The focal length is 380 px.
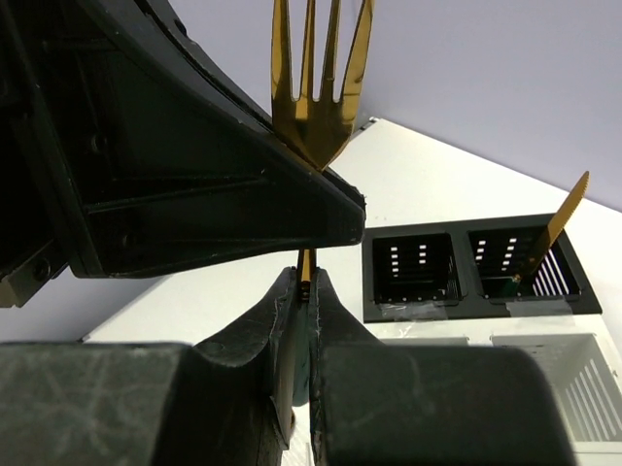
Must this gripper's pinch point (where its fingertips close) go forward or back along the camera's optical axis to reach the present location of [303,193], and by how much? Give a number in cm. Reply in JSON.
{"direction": "back", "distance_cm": 3.6}

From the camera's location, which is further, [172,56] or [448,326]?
[448,326]

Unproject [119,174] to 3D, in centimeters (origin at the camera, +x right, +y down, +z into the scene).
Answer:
(-5.6, -1.6, 10.6)

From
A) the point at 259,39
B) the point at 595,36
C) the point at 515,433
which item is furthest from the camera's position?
the point at 259,39

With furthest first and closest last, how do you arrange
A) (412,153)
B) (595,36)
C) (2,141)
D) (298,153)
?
(412,153) → (595,36) → (298,153) → (2,141)

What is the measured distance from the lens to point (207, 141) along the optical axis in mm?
103

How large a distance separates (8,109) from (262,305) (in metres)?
0.07

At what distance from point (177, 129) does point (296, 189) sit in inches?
1.43

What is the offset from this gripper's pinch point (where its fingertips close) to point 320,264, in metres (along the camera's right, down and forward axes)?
(0.007, 0.029, 0.391)

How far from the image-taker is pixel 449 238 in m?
0.37

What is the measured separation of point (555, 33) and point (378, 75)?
306 millimetres

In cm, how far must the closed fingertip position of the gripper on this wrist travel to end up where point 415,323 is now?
19.8

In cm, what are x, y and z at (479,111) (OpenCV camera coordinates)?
(24.2, -18.1, 57.3)

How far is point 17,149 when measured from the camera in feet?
0.29

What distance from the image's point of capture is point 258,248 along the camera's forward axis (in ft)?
0.39

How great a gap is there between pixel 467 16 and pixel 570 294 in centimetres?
38.1

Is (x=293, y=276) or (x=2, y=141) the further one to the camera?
(x=293, y=276)

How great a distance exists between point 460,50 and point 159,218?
551 mm

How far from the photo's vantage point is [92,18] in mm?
85

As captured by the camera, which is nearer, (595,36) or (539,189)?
(595,36)

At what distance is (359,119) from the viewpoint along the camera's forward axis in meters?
0.78

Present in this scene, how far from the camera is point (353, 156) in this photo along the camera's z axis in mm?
684

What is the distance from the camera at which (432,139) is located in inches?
26.50

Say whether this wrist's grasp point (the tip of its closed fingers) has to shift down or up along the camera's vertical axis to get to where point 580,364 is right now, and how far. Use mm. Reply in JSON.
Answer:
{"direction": "down", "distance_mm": 90}

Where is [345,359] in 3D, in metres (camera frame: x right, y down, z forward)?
(0.002, 0.011, 0.033)

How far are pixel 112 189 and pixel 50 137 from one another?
0.02 metres

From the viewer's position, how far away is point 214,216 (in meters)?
0.12
